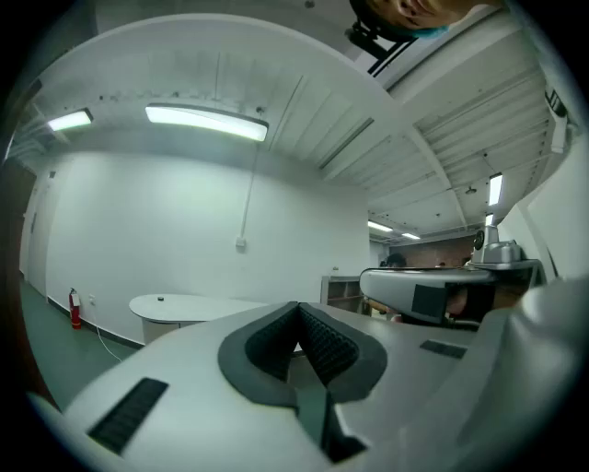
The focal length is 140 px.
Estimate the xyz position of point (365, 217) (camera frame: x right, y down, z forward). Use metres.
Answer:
(1.209, -0.317, 2.270)

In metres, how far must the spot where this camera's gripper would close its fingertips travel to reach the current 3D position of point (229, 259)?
1.376

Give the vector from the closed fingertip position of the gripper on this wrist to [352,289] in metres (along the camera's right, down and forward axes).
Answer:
(0.761, 0.681, 1.643)

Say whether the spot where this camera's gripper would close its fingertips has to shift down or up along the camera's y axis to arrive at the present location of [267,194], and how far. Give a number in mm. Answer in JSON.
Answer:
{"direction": "up", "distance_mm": 534}

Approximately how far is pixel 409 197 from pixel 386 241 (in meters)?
2.913

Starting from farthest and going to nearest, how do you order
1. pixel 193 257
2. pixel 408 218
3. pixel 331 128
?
pixel 408 218 > pixel 331 128 > pixel 193 257

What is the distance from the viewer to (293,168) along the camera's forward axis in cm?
177.3

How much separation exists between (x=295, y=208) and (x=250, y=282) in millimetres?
997

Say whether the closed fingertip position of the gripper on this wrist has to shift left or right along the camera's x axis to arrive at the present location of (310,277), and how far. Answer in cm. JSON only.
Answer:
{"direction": "right", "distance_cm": 16.3}

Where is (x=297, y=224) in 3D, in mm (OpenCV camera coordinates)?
(15, -130, 1676)

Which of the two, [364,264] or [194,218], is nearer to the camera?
[194,218]

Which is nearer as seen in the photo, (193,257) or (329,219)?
(193,257)

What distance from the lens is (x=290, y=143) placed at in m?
1.567

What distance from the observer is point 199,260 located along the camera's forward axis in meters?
1.168

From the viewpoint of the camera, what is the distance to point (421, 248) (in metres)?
4.658

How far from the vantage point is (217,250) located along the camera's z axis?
1.258 m

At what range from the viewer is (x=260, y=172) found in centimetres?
156.7

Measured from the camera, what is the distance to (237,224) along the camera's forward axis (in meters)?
1.379

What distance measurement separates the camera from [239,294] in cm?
128.1

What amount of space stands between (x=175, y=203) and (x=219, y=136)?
98.1 cm

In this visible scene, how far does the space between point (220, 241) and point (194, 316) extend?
0.744 metres

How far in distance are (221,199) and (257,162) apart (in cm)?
64.4

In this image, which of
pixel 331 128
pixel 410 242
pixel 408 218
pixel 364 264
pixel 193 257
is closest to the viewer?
pixel 193 257

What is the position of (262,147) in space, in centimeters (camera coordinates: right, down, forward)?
(-44.4, -116.0, 162.5)

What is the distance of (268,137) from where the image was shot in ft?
4.834

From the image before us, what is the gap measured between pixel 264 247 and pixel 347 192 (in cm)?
160.8
